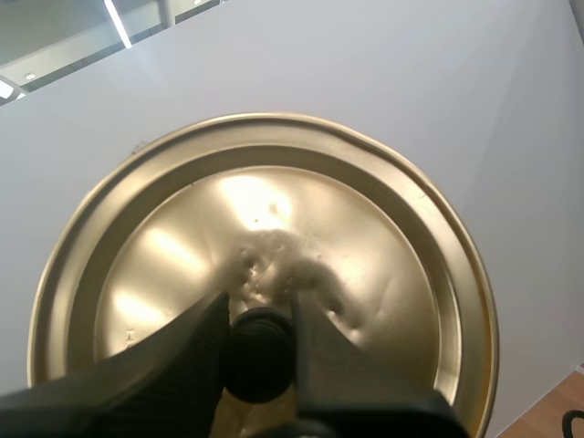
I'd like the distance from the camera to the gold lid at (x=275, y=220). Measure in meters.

About 0.15 m.

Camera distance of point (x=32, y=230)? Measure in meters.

About 0.39 m.

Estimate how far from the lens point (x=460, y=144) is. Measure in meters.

About 0.53 m.

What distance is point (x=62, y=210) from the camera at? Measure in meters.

About 0.39 m.

